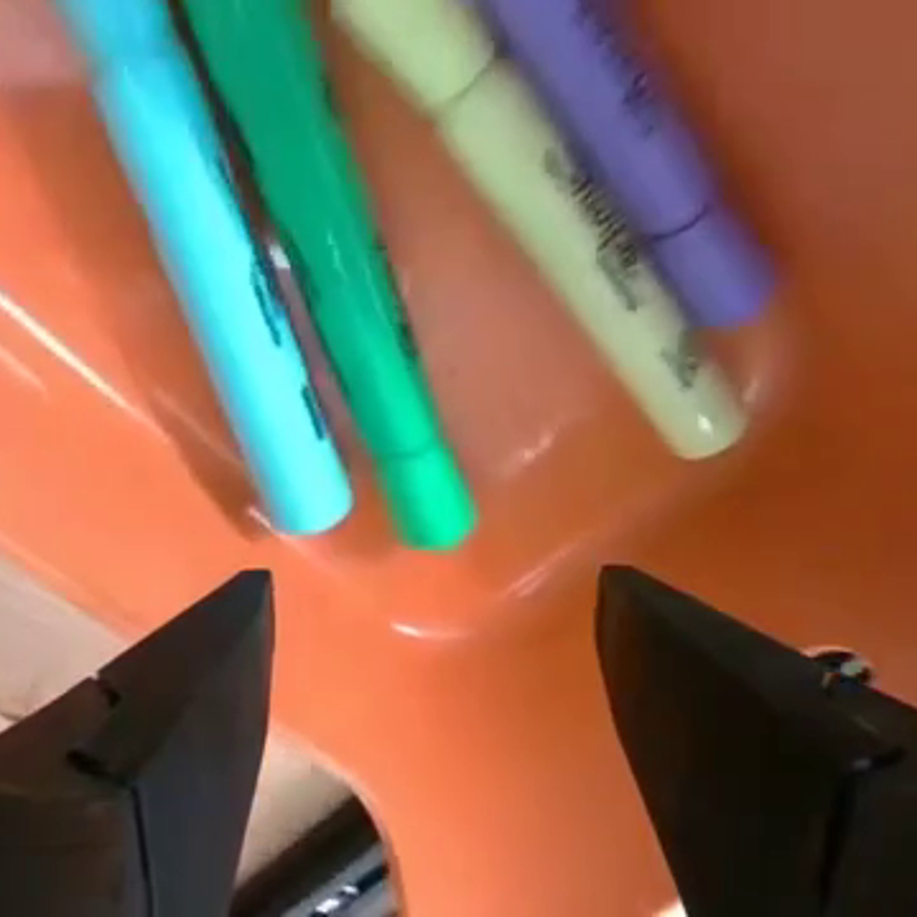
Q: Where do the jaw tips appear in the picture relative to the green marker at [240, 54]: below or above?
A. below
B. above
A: A.
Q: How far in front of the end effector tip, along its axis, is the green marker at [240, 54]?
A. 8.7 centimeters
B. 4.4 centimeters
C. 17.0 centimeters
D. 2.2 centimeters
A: B.
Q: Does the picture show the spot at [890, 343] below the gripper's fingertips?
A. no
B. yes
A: A.
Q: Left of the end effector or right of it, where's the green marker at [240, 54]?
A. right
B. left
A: B.
